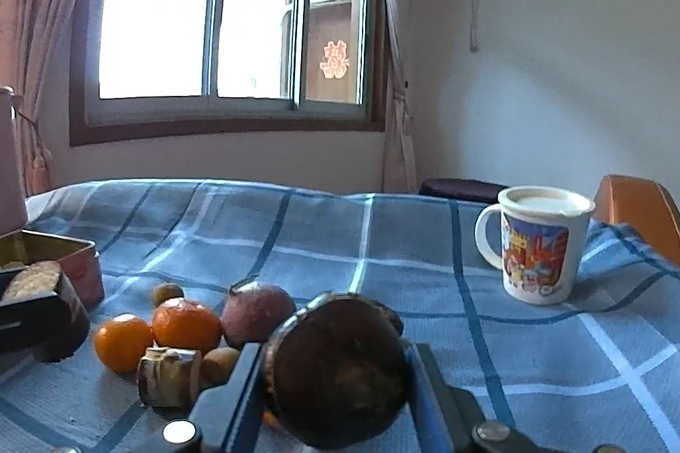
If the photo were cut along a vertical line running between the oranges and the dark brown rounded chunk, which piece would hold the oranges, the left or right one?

Left.

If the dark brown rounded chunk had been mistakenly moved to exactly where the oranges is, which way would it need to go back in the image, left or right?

Right.

